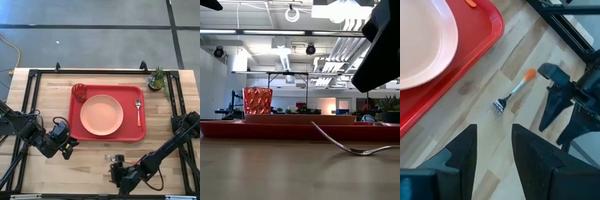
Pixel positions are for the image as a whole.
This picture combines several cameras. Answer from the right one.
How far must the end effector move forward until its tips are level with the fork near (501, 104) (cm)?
Along the tool axis, the fork near (501, 104) sits beyond the tool tip by 24.9cm.
